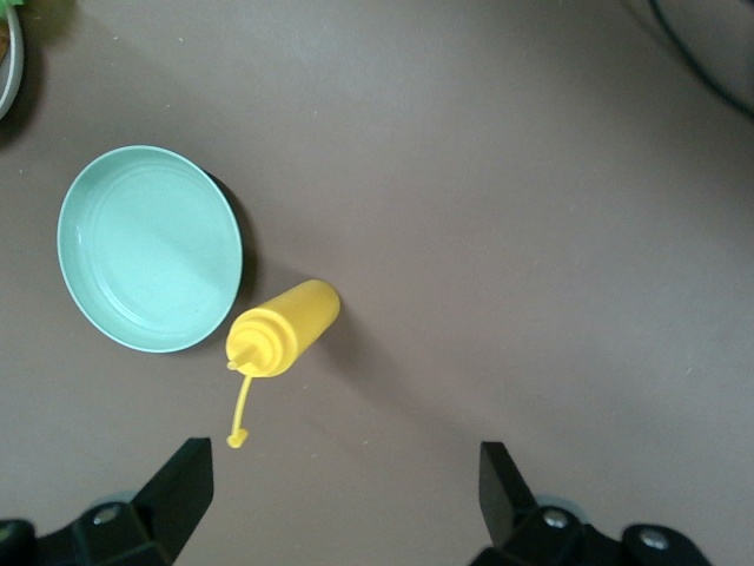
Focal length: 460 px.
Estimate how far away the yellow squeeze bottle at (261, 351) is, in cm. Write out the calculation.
Real size ≈ 4.4 cm
Edges: (231, 329), (285, 369)
Size in pixels = √((285 - 231)² + (369 - 329)²) = 67 px
Depth = focal length × real size / size in pixels = 460 × 4.4 / 67 = 30.2 cm
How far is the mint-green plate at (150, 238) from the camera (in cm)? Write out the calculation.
Real size ≈ 19.7 cm
Edges: (149, 146), (149, 350)
Size in pixels = 350 - 146 = 204 px
Depth = focal length × real size / size in pixels = 460 × 19.7 / 204 = 44.4 cm
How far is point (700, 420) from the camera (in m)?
0.39
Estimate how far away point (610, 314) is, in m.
0.39
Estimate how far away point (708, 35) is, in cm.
34.7
